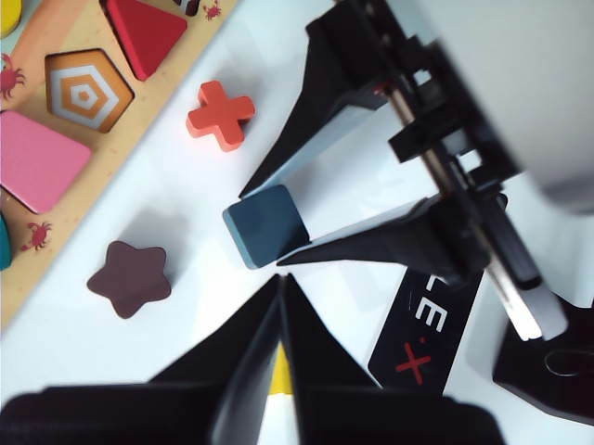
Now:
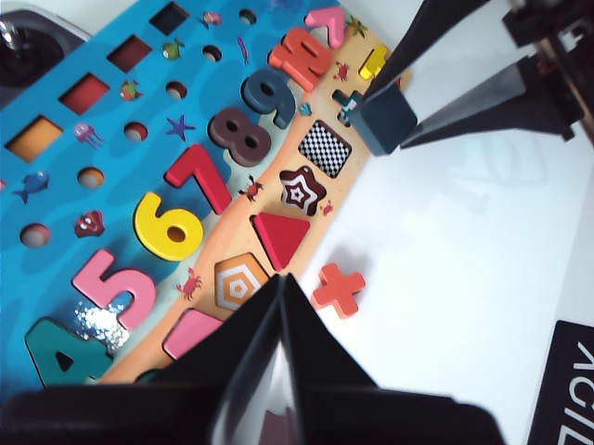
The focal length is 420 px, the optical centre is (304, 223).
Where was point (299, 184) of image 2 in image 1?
out of view
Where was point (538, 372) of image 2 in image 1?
hidden
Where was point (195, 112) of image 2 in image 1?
out of view
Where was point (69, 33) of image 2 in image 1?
out of view
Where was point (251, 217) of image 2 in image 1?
out of view
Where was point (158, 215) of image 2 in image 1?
out of view
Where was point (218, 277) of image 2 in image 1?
[52, 76]
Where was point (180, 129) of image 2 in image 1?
out of view
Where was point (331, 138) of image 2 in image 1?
out of view
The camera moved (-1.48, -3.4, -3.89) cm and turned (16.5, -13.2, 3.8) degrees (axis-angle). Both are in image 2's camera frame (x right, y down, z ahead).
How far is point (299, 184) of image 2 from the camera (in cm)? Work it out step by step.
Same point in image 1: out of view, so can't triangulate
Depth by eye ≈ 30.1 cm
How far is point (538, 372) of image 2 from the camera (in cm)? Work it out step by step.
Same point in image 1: hidden, so can't triangulate
Depth by eye ≈ 29.4 cm
